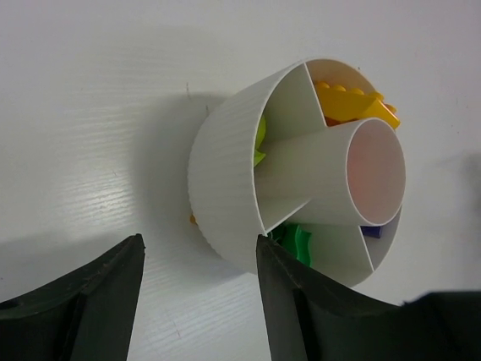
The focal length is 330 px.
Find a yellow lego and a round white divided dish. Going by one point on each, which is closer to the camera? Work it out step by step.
Yellow lego: at (342, 106), depth ~ 21.1 cm
Round white divided dish: at (324, 200), depth ~ 19.1 cm
Depths: 19.1 < 21.1
Answer: round white divided dish
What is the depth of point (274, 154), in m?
0.226
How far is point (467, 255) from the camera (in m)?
0.524
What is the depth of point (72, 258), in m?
0.211
